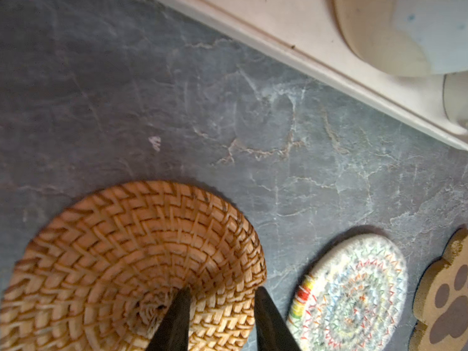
[request] How far does the tray at (331, 76) sit from the gripper fingertips? [inches] Just the number.
[reply] 4.1
